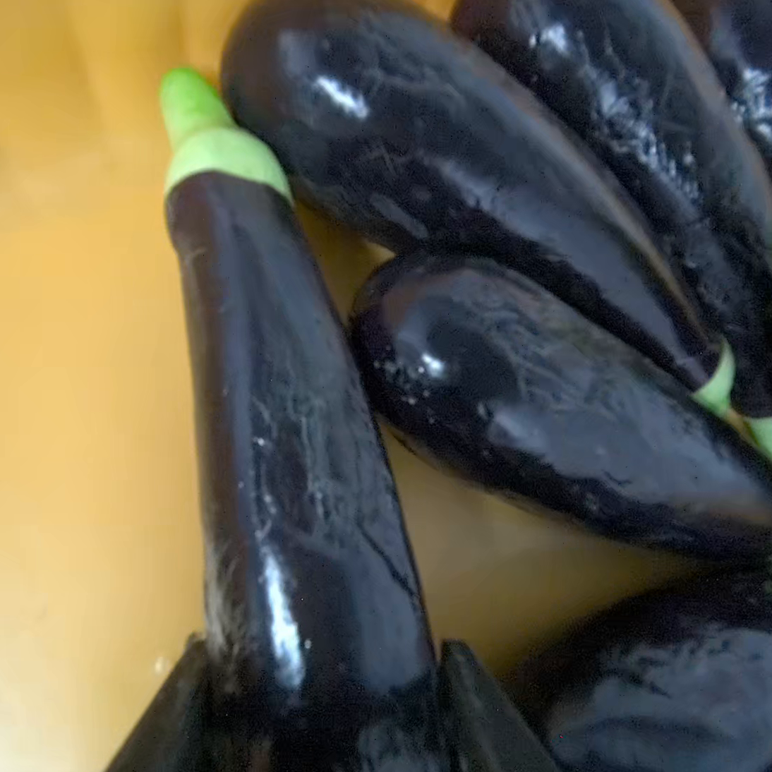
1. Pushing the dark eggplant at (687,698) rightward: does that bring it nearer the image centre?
no
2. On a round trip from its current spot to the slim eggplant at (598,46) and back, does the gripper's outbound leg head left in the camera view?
no
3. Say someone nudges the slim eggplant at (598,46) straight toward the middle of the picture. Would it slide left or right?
left
